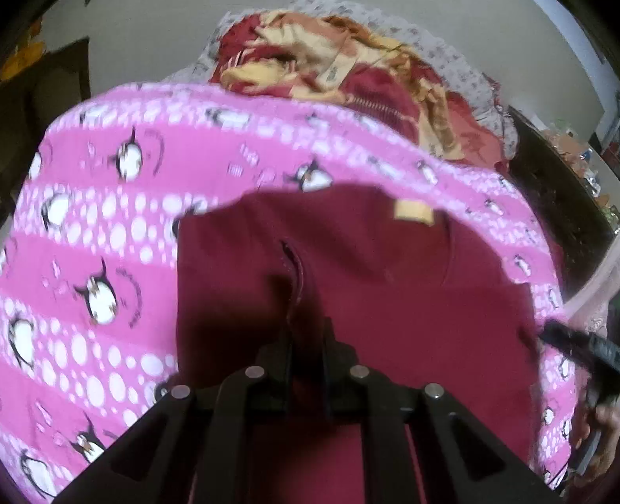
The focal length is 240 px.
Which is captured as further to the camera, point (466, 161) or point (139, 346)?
point (466, 161)

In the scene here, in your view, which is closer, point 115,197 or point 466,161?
point 115,197

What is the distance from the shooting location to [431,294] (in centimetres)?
21.0

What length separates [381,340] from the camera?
172 millimetres

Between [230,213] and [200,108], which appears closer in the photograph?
[230,213]

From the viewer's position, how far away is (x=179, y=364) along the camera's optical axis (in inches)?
5.51

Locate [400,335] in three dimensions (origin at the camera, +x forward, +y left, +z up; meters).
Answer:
(0.179, -0.074, -0.067)

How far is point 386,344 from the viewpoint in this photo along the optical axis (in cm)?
17.1

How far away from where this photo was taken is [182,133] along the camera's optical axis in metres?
0.19

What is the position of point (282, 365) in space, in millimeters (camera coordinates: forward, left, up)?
(82, 10, -42)

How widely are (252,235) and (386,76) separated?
635mm

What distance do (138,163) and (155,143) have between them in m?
0.03

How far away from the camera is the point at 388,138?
0.36m

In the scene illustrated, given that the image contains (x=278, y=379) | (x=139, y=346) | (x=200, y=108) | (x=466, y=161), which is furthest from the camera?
(x=466, y=161)

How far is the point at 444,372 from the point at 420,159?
0.33 m

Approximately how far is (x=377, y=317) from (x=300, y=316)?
9.6 cm

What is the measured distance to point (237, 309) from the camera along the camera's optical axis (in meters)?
0.16

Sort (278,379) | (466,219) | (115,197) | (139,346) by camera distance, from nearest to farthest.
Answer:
(278,379) < (139,346) < (115,197) < (466,219)

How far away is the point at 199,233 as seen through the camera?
17.3 centimetres

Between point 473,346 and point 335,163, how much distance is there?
236mm

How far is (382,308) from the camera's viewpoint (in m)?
0.19

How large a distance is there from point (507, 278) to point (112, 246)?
0.47 meters

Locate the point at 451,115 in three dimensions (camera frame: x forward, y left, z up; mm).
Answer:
(648, -502, 488)
